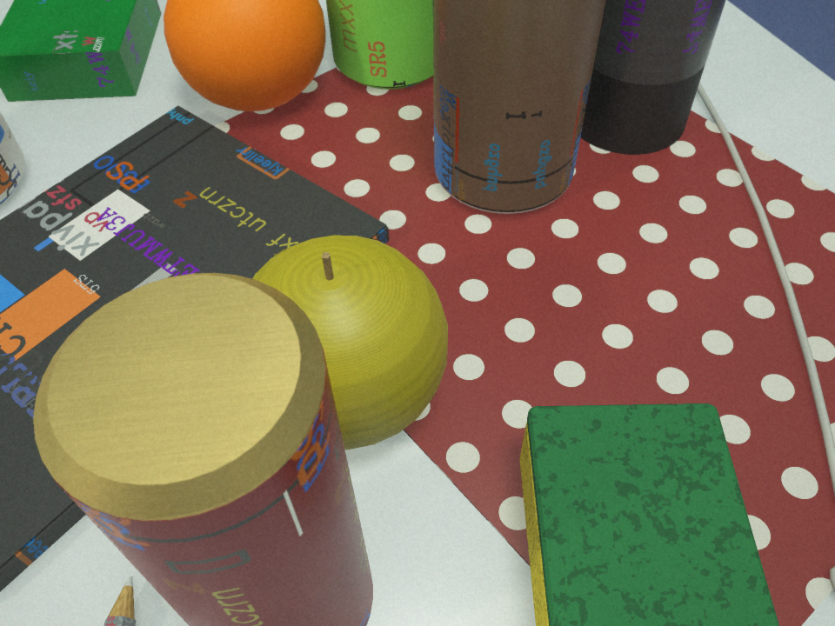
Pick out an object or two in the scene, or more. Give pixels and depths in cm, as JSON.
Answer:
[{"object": "can", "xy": [210, 452], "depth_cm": 12.6}]

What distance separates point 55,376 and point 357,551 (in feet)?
0.306

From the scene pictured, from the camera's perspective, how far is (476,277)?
1.056 ft

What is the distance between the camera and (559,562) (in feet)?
0.693

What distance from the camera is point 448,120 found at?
31.6 centimetres

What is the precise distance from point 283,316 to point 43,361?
0.188 metres

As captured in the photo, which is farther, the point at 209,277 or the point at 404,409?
the point at 404,409

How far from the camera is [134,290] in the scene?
0.148 metres

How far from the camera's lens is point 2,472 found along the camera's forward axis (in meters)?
0.261

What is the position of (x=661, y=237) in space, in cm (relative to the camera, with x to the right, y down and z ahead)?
(10.8, -3.3, 33.3)

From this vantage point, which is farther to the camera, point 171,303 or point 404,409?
point 404,409

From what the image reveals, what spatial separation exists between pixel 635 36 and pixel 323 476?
9.97 inches

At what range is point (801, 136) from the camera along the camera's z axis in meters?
0.375

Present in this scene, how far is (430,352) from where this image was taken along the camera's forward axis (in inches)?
9.44

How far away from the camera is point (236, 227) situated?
0.330 meters

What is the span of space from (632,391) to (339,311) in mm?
124

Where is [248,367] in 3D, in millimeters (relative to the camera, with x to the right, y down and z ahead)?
(-31, 10, 136)

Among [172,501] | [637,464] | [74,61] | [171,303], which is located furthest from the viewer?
[74,61]
